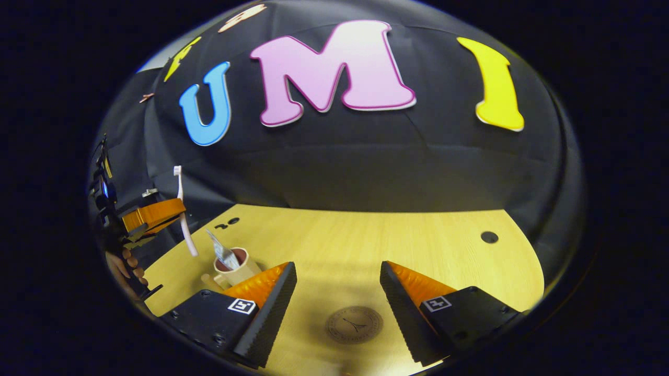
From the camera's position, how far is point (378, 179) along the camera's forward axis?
0.419 m

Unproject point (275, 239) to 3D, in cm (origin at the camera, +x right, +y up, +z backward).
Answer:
(-16.3, -14.4, -42.0)

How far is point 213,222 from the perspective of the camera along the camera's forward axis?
0.547 meters

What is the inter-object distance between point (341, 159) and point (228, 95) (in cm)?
39.8

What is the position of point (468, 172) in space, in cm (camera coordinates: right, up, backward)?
(34.4, 5.9, -33.0)

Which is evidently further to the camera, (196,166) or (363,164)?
(196,166)

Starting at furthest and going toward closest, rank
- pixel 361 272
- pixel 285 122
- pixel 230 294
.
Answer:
pixel 285 122, pixel 361 272, pixel 230 294

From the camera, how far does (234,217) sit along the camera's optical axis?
56.7 centimetres

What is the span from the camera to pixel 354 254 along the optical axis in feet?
1.115

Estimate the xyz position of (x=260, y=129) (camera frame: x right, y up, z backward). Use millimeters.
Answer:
(-200, 193, -391)

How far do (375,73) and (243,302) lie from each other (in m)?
0.419

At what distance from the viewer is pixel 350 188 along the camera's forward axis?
1.498ft

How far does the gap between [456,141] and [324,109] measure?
31.4 cm

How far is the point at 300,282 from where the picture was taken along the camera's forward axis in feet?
0.903

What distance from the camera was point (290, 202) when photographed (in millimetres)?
555

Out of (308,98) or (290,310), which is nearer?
(290,310)

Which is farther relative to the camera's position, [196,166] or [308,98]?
[196,166]

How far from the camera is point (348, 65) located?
254mm

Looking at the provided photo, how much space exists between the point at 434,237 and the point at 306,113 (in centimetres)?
44.8

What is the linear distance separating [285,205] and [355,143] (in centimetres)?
35.0

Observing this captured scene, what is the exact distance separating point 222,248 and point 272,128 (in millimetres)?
339

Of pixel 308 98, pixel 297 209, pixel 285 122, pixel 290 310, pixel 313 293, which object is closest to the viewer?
pixel 290 310

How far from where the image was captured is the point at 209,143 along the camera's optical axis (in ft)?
1.434
